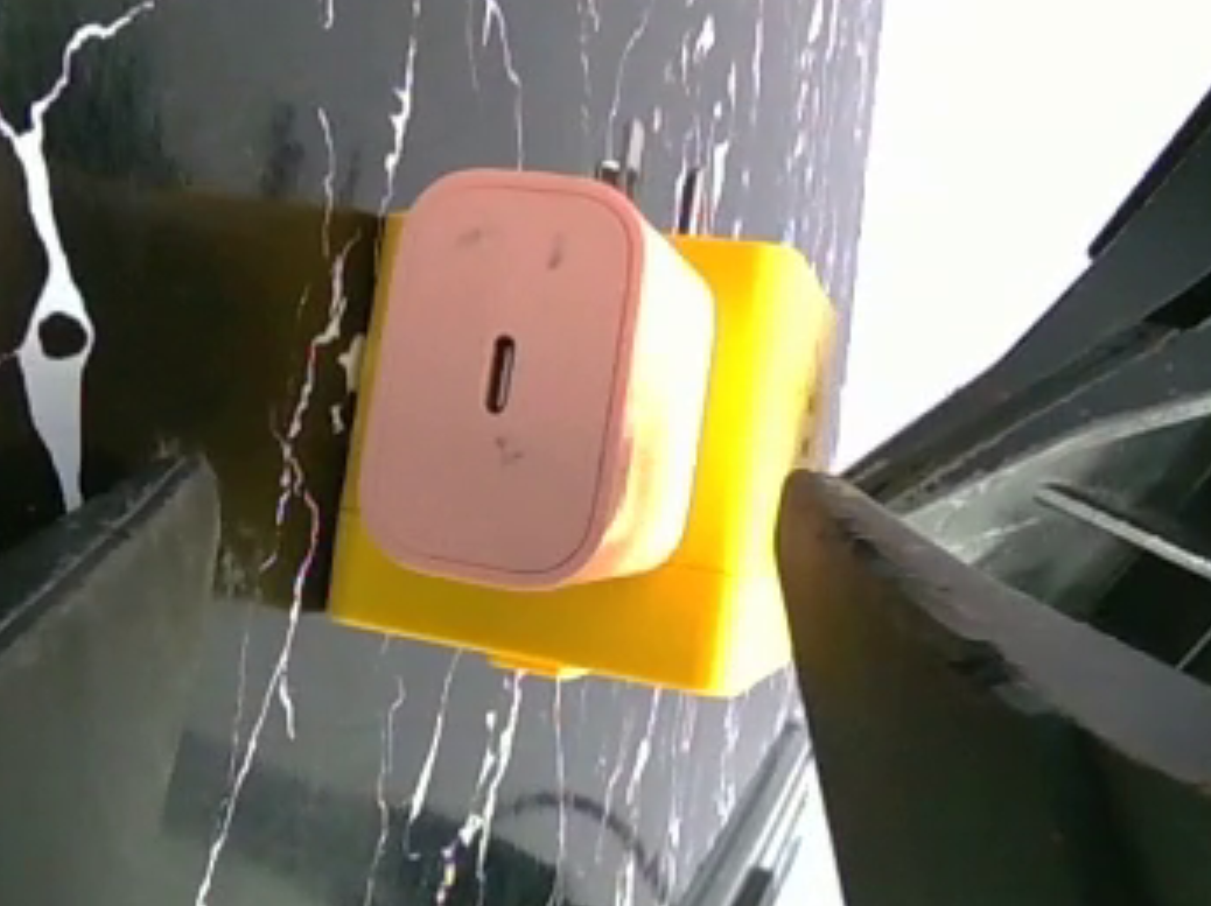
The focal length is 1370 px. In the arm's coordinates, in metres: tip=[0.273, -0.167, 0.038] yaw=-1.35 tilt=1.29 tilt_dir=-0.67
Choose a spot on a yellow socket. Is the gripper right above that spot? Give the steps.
Yellow socket: at (729, 501)
Spot straight below the gripper: (487, 514)
Gap right in the picture ≈ 0.025 m
Gap up in the picture ≈ -0.004 m
Picture right, in the arm's axes = (cos(yaw), sin(yaw)) = (cos(-1.35), sin(-1.35)) = (0.219, -0.976)
Picture up, in the arm's axes = (-sin(yaw), cos(yaw)) = (0.976, 0.219)
Move = gap right × picture right + gap up × picture up = 0.025 × (0.219, -0.976) + (-0.004) × (0.976, 0.219) = (0.002, -0.025) m
Goal = tip + move = (0.273, -0.167) + (0.002, -0.025) = (0.275, -0.192) m
Length of the move = √(0.002² + (-0.025)²) = 0.025 m
Lined up (within 0.02 m)? 0.025 ≥ 0.02, so no
